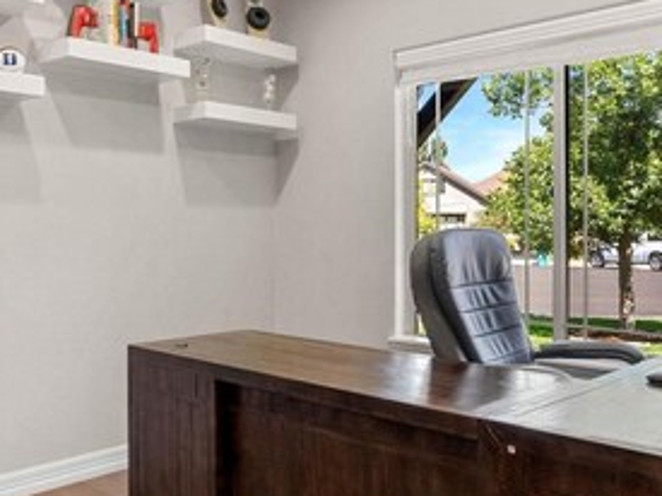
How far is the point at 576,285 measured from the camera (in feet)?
12.3

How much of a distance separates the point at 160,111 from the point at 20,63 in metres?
0.91

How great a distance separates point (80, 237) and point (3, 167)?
19.7 inches

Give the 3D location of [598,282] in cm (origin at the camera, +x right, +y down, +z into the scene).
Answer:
(113, 16, 369)

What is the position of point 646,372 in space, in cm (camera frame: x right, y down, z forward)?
(78, 32, 217)

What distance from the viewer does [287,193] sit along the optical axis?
446 centimetres

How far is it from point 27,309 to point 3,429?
1.74 feet

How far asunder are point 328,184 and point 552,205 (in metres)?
1.14

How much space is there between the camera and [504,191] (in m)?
3.92

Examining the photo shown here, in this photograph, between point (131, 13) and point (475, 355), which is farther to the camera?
point (131, 13)

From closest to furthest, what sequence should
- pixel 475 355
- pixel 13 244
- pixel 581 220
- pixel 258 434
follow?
pixel 258 434 < pixel 475 355 < pixel 13 244 < pixel 581 220

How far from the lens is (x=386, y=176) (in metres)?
4.11

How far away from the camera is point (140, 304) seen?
368 centimetres

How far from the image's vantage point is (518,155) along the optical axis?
3878 mm

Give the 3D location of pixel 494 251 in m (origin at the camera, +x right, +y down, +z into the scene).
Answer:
(0.58, 0.02, 3.05)

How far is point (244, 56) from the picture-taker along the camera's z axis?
413cm

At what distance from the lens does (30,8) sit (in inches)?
122

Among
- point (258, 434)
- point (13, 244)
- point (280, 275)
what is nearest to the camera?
point (258, 434)

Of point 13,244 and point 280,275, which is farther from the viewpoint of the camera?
point 280,275

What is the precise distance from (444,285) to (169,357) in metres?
0.93

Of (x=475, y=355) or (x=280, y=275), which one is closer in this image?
(x=475, y=355)

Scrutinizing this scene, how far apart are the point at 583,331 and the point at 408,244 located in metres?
0.91

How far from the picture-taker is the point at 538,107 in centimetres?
380
